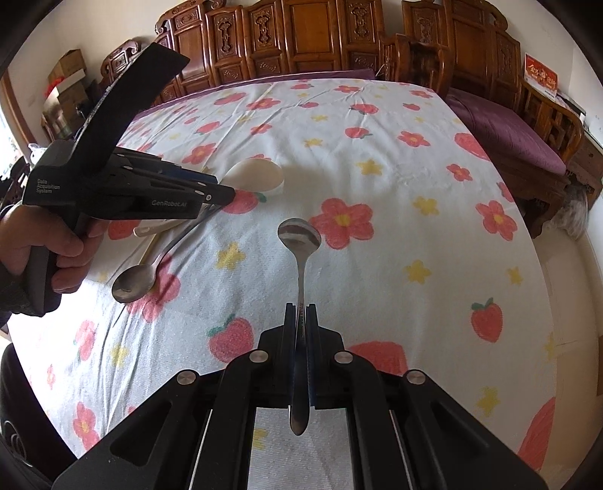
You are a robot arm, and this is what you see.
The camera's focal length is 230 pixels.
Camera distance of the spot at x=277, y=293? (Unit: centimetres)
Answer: The depth is 16.3 cm.
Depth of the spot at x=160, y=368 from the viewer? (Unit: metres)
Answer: Somewhere near 0.138 m.
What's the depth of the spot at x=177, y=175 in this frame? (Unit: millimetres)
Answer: About 181 mm from the camera.
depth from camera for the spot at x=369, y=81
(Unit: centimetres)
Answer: 41.5 cm from the camera.
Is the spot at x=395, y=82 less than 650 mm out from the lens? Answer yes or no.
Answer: Yes.
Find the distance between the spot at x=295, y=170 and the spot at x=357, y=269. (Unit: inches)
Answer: I'd say 5.2 in.
